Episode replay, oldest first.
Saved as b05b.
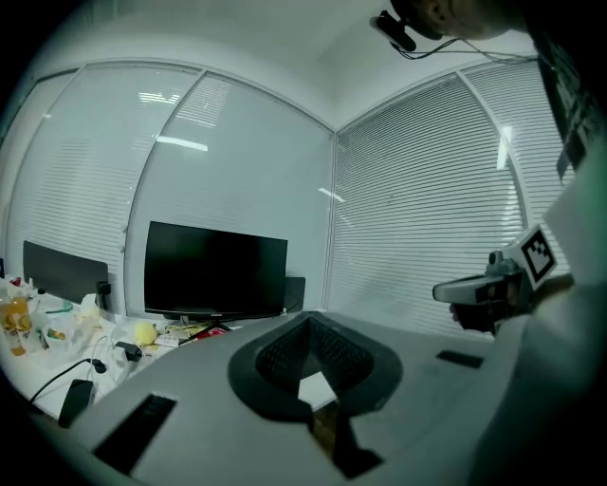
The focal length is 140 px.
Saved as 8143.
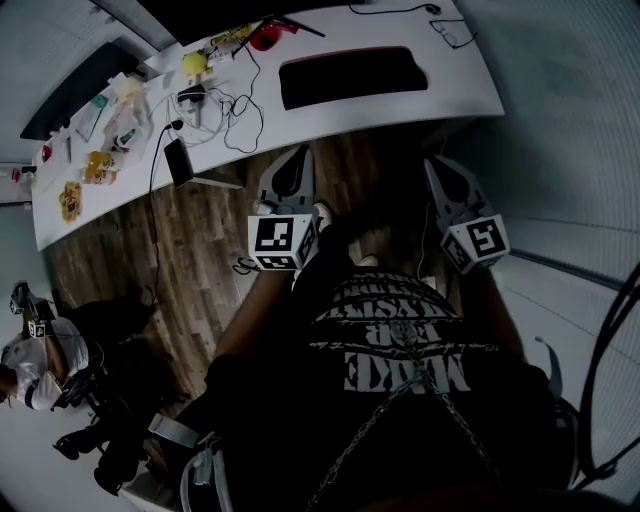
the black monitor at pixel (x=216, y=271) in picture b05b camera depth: 53.0 centimeters
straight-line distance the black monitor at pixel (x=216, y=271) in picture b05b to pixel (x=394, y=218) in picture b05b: 95.1 centimeters
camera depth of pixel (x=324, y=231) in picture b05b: 112.7 centimeters
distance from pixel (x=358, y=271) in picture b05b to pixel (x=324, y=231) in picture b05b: 41.4 centimeters
